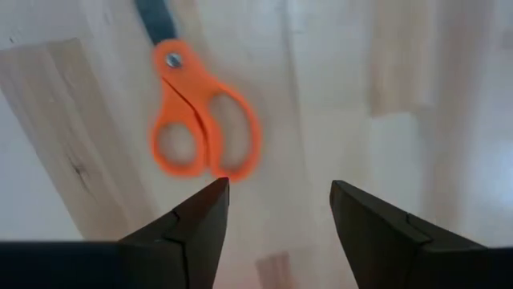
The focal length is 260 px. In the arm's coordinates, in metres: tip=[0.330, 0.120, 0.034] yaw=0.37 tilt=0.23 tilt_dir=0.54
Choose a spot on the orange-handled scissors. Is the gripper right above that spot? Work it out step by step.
Orange-handled scissors: at (203, 132)
Going straight down, the gripper lands at: (257, 155)
Error right in the image: about -0.030 m
Error up in the image: about 0.018 m
Image right, in the arm's axes = (cos(yaw), sin(yaw)) = (cos(0.37), sin(0.37)) = (0.932, 0.362)
Image up, in the arm's axes = (-sin(yaw), cos(yaw)) = (-0.362, 0.932)
Move = error right * image right + error up * image up = -0.030 * (0.932, 0.362) + 0.018 * (-0.362, 0.932) = (-0.034, 0.006) m
New position = tip + move = (0.330, 0.120) + (-0.034, 0.006) = (0.296, 0.126) m
Distance to move = sqrt((-0.034)^2 + 0.006^2) = 0.035 m
Lined up (within 0.02 m)? 0.035 >= 0.02, so no
